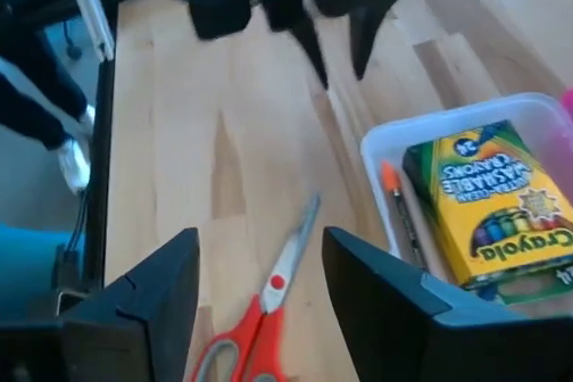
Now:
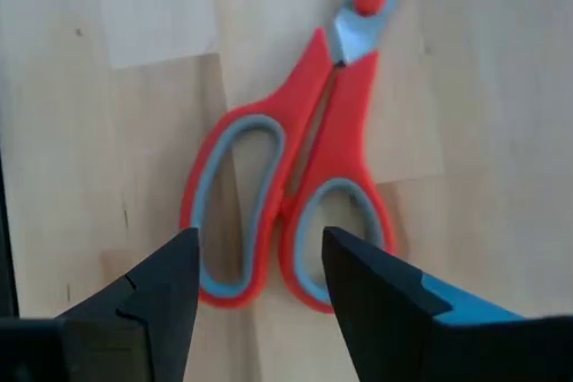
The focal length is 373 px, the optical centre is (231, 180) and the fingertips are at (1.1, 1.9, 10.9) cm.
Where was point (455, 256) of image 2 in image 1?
out of view
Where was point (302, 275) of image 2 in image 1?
out of view
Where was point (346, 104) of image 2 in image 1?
[267, 333]
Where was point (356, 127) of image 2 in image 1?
[273, 345]
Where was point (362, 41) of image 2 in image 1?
[275, 301]
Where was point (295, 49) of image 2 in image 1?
[246, 305]
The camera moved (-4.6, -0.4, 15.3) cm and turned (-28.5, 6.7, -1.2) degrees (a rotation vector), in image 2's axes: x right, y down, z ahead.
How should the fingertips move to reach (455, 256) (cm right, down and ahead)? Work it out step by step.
Same point in image 1: out of view, so can't triangulate
Estimated depth ≈ 12.6 cm
Right of the camera = (x - centre x) × depth / focal length = (455 - 231) × 12.6 / 373 = 7.6 cm
Down from the camera = (y - centre y) × depth / focal length = (256 - 180) × 12.6 / 373 = 2.6 cm
Offset = (right, down, depth) - fingertips = (7.6, 2.6, 12.6) - (1.1, 1.9, 10.9) = (6.5, 0.7, 1.7) cm
Between the fingers? no
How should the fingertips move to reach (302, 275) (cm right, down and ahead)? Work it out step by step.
Same point in image 1: out of view, so can't triangulate
Estimated depth ≈ 12.8 cm
Right of the camera = (x - centre x) × depth / focal length = (302 - 231) × 12.8 / 373 = 2.4 cm
Down from the camera = (y - centre y) × depth / focal length = (275 - 180) × 12.8 / 373 = 3.3 cm
Offset = (right, down, depth) - fingertips = (2.4, 3.3, 12.8) - (1.1, 1.9, 10.9) = (1.3, 1.4, 1.9) cm
Between the fingers? no
